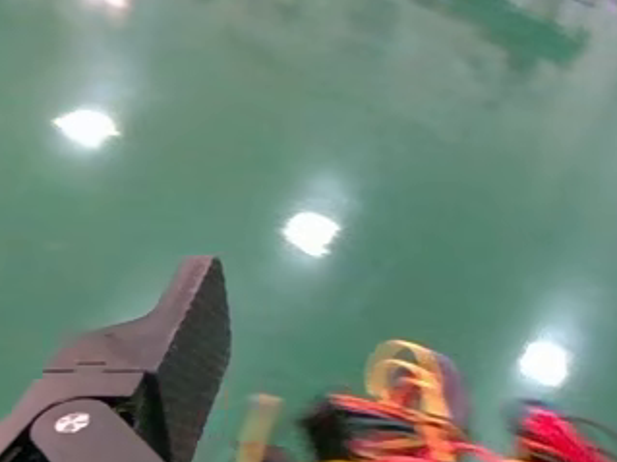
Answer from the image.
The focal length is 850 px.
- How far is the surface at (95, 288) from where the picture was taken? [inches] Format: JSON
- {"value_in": 65.8}
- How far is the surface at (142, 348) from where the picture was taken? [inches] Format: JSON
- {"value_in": 4.8}
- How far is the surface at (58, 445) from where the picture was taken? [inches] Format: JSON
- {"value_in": 4.0}
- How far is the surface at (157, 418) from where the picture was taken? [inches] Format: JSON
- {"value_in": 4.7}
